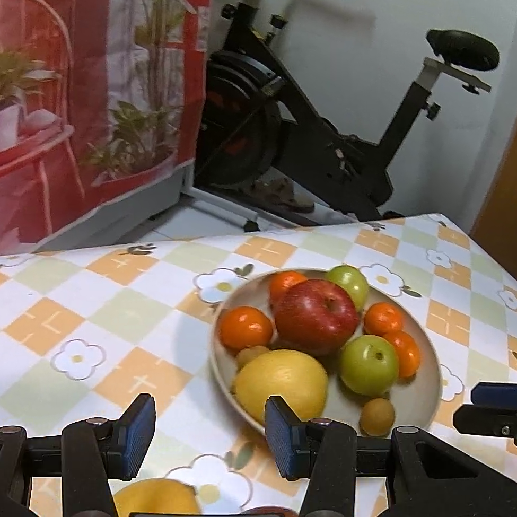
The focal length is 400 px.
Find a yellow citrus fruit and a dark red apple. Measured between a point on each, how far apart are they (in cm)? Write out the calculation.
Yellow citrus fruit: pixel (290, 374), depth: about 25.0 cm
Dark red apple: pixel (317, 316), depth: about 28.4 cm
Difference in the image plane: about 4.5 cm
Depth difference = 28.4 - 25.0 = 3.4 cm
Straight-line distance = sqrt(difference in the image plane^2 + depth difference^2) = sqrt(4.5^2 + 3.4^2) = 5.6 cm
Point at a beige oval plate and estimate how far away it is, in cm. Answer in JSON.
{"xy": [414, 397], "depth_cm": 29.3}
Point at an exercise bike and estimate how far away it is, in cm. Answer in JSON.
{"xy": [243, 137], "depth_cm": 124.2}
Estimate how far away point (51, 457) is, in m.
0.093
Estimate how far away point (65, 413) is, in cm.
27.5
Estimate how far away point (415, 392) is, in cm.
29.8
